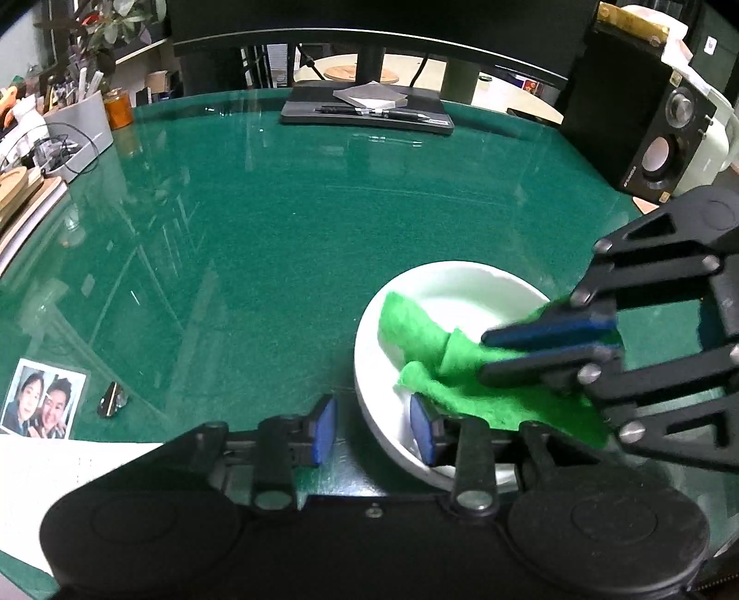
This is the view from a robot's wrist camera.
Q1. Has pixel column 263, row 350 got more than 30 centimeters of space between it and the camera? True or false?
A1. false

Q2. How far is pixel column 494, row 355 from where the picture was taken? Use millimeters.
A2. approx. 139 millimeters

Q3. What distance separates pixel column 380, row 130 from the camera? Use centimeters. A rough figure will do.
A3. approx. 38 centimeters

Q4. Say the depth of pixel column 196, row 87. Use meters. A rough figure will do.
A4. approx. 1.35 meters

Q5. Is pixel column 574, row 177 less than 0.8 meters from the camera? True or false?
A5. true

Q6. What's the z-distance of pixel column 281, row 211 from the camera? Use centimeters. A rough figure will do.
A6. approx. 26 centimeters

